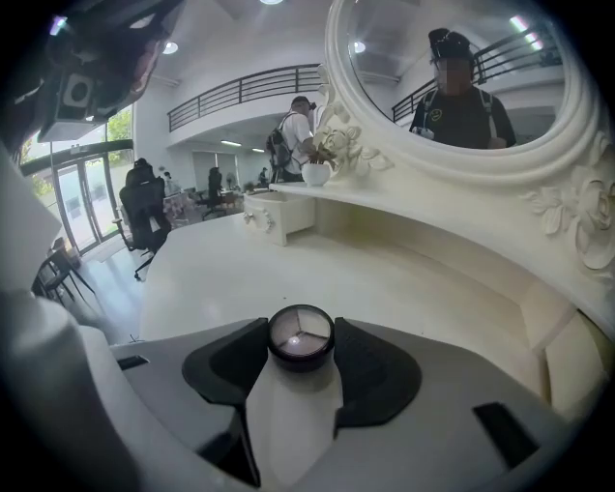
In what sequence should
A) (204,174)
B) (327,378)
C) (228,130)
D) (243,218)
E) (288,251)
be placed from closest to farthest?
(327,378), (288,251), (243,218), (228,130), (204,174)

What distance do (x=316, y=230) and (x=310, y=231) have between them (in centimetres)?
1.3

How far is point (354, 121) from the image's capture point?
0.798 feet

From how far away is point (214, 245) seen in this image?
0.850 ft

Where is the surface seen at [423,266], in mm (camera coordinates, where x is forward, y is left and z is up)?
(190, -178, -31)

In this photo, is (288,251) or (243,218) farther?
(243,218)

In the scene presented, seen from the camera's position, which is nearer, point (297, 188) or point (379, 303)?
point (379, 303)

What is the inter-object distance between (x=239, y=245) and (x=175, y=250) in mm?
146

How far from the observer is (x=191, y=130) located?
7.659ft

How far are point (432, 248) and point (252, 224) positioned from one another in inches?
12.88

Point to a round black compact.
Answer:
[300, 335]

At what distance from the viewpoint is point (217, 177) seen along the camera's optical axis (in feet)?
8.18

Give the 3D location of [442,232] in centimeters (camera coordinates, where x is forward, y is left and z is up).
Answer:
(18.2, -21.2, 2.1)

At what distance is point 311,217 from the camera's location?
0.28 meters

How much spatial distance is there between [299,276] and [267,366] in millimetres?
104

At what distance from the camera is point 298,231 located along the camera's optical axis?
11.89 inches

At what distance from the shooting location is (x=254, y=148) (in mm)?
3328

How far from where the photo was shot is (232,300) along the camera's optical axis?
14.4cm

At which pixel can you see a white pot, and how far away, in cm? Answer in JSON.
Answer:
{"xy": [316, 173], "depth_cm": 27.4}
